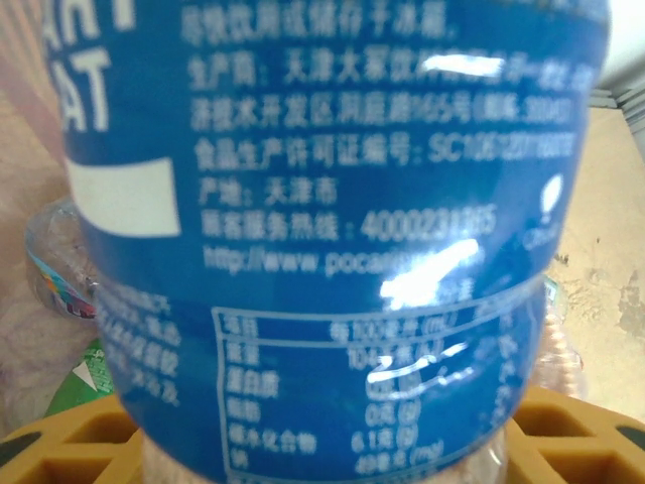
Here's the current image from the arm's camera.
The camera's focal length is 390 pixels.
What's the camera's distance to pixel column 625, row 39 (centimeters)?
In camera coordinates, pixel column 625, row 39 has a depth of 70.4 cm.

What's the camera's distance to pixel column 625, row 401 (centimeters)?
In camera coordinates, pixel column 625, row 401 has a depth of 54.0 cm.

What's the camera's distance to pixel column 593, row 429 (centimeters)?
In camera coordinates, pixel column 593, row 429 has a depth of 6.1 cm.

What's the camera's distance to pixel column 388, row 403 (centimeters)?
In camera coordinates, pixel column 388, row 403 has a depth of 5.0 cm.

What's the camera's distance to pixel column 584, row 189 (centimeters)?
In camera coordinates, pixel column 584, row 189 has a depth of 64.8 cm.

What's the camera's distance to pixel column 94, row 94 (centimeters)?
In camera coordinates, pixel column 94, row 94 has a depth of 4.8 cm.

